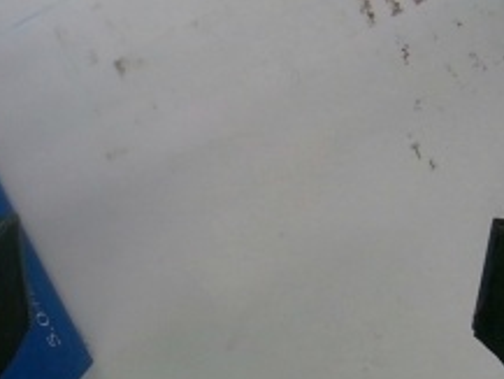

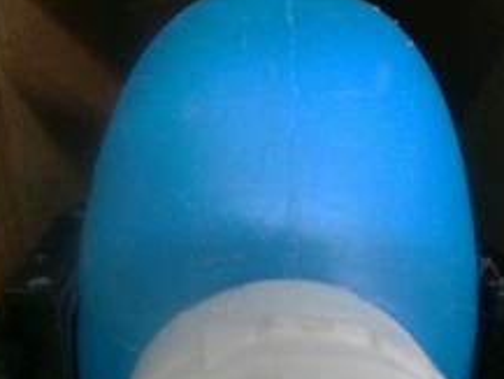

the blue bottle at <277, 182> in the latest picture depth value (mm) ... 64
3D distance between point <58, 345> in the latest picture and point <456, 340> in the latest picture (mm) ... 56
